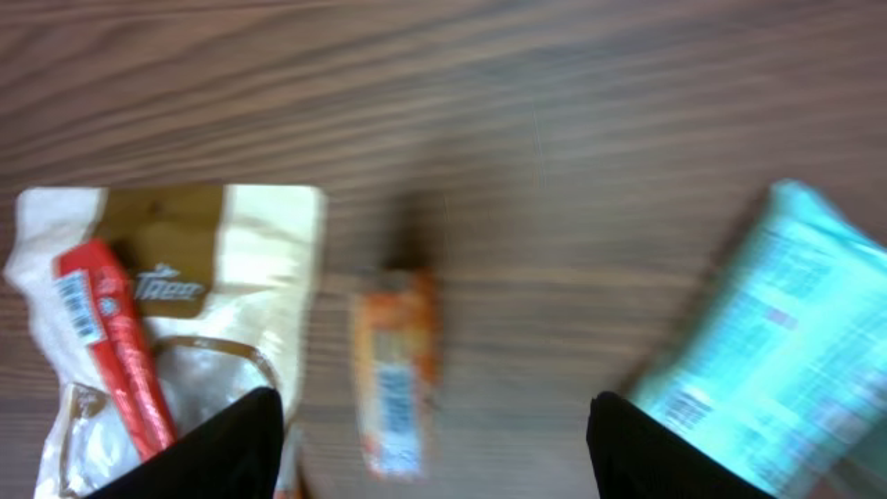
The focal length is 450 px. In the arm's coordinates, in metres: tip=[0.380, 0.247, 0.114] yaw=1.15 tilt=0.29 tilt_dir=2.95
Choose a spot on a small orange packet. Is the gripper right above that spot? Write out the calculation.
Small orange packet: pixel (392, 300)
Where the gripper would land: (458, 284)
Error right in the picture ≈ -0.023 m
Error up in the picture ≈ 0.005 m (measured in the arm's xy plane; from this camera angle, the point appears below the landing spot)
Picture right, in the arm's axes = (cos(yaw), sin(yaw)) = (cos(1.15), sin(1.15)) = (0.408, 0.913)
Picture up, in the arm's axes = (-sin(yaw), cos(yaw)) = (-0.913, 0.408)
Move = error right × picture right + error up × picture up = -0.023 × (0.408, 0.913) + 0.005 × (-0.913, 0.408) = (-0.014, -0.019) m
Target = tip + move = (0.380, 0.247) + (-0.014, -0.019) = (0.366, 0.228) m
Distance to move = √((-0.014)² + (-0.019)²) = 0.024 m
Lined up (within 0.02 m)? 0.024 ≥ 0.02, so no
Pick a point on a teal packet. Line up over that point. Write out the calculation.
Teal packet: pixel (768, 395)
Where the gripper would land: (458, 284)
Error right in the picture ≈ 0.131 m
Error up in the picture ≈ -0.040 m
Picture right, in the arm's axes = (cos(yaw), sin(yaw)) = (cos(1.15), sin(1.15)) = (0.408, 0.913)
Picture up, in the arm's axes = (-sin(yaw), cos(yaw)) = (-0.913, 0.408)
Move = error right × picture right + error up × picture up = 0.131 × (0.408, 0.913) + (-0.040) × (-0.913, 0.408) = (0.090, 0.103) m
Target = tip + move = (0.380, 0.247) + (0.090, 0.103) = (0.470, 0.350) m
Distance to move = √(0.090² + 0.103²) = 0.137 m
Lined up before the move (within 0.02 m)? 0.137 ≥ 0.02, so no
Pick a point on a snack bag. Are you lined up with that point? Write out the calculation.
Snack bag: pixel (211, 243)
Where the gripper would land: (458, 284)
Error right in the picture ≈ -0.114 m
Error up in the picture ≈ 0.020 m
Picture right, in the arm's axes = (cos(yaw), sin(yaw)) = (cos(1.15), sin(1.15)) = (0.408, 0.913)
Picture up, in the arm's axes = (-sin(yaw), cos(yaw)) = (-0.913, 0.408)
Move = error right × picture right + error up × picture up = -0.114 × (0.408, 0.913) + 0.020 × (-0.913, 0.408) = (-0.065, -0.096) m
Target = tip + move = (0.380, 0.247) + (-0.065, -0.096) = (0.315, 0.151) m
Distance to move = √((-0.065)² + (-0.096)²) = 0.116 m
Lined up (within 0.02 m)? 0.116 ≥ 0.02, so no
